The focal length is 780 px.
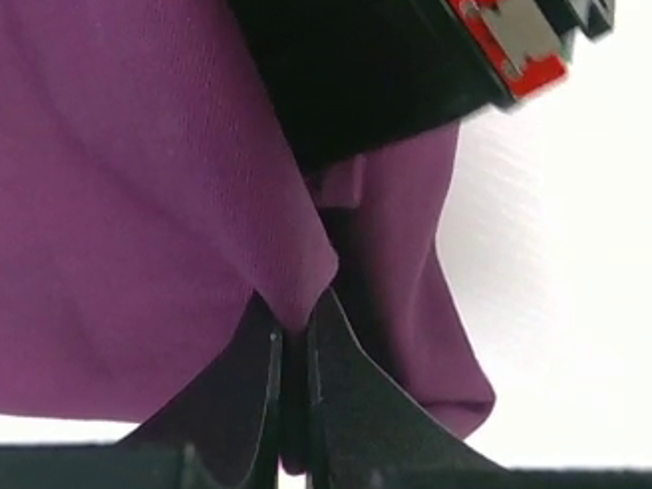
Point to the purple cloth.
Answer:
(12, 102)

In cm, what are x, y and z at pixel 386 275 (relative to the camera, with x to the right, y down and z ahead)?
(1.3, 0.7, 17.5)

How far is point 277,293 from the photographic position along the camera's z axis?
137 mm

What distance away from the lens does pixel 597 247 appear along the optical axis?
0.23 m

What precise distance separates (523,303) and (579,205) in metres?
0.03

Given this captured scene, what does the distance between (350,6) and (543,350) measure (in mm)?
148

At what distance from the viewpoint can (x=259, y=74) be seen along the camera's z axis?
14.2 cm

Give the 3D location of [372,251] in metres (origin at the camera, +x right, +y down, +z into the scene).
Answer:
(0.010, 0.001, 0.172)

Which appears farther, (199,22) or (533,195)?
(533,195)

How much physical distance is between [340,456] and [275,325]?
1.95 inches

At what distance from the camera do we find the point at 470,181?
228 millimetres

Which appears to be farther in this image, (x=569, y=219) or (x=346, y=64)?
(x=569, y=219)

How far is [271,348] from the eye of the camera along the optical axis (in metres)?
0.11

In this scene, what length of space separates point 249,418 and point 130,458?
5.4 centimetres

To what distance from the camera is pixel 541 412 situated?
0.24 metres

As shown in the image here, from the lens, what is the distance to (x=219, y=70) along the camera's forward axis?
13.2cm

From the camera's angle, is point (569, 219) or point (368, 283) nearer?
point (368, 283)

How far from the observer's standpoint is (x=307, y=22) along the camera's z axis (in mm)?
130
